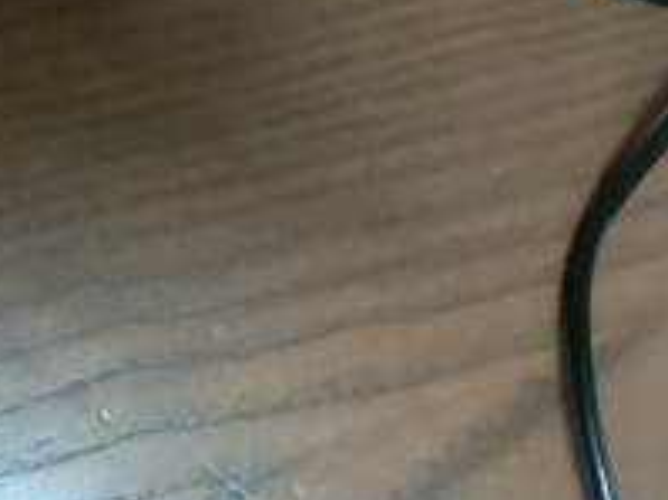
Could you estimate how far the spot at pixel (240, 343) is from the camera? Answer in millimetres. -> 188 mm
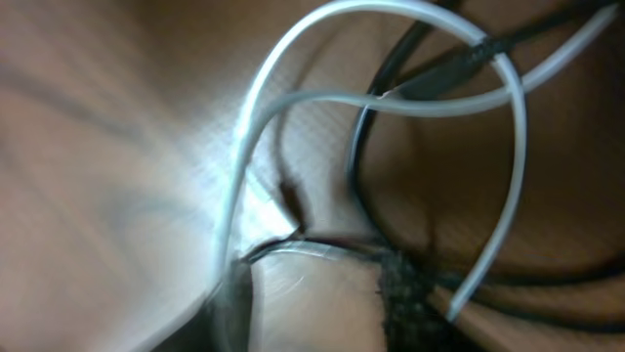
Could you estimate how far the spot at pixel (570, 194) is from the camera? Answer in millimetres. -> 106 mm
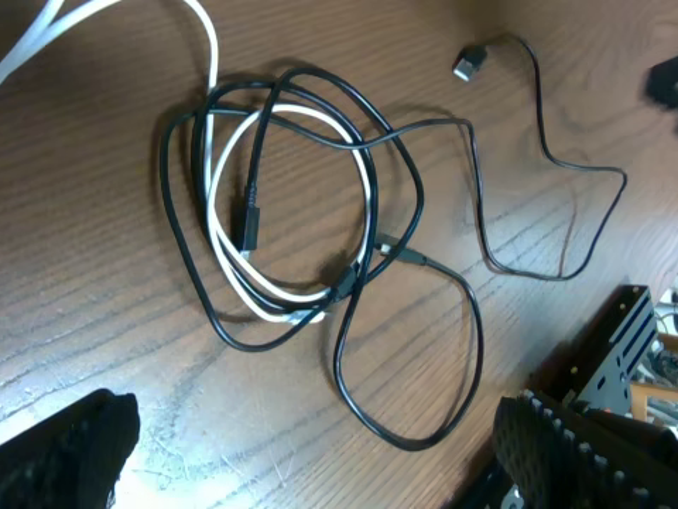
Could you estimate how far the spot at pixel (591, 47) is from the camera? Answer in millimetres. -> 446 mm
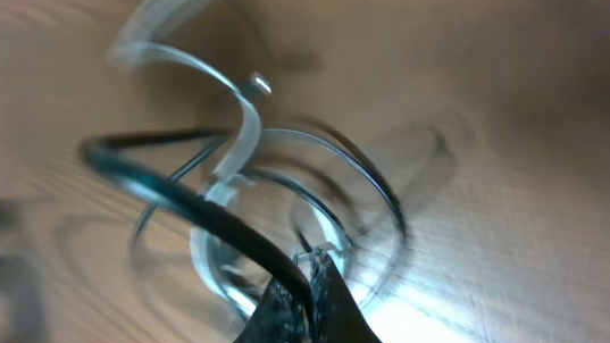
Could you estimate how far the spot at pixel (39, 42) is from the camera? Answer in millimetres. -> 386 mm
